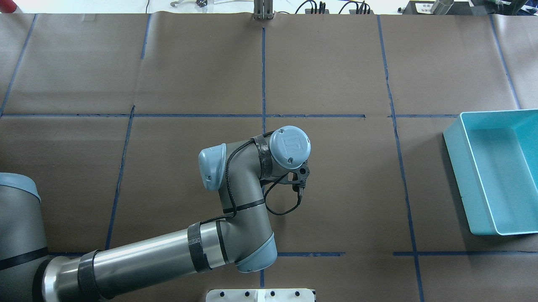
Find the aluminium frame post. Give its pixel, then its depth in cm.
(262, 9), 99.1 cm
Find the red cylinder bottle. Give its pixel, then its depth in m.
(6, 6), 1.141 m
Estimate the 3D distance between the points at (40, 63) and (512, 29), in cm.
160.3
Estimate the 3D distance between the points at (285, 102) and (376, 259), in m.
0.51
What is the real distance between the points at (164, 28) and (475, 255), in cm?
115.6
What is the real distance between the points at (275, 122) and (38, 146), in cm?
69.6
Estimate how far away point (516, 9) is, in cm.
112.0
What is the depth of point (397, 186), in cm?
82.4
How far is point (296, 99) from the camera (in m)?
0.92
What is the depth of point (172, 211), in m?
0.79
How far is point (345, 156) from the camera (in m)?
0.85
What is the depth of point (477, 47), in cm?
98.7
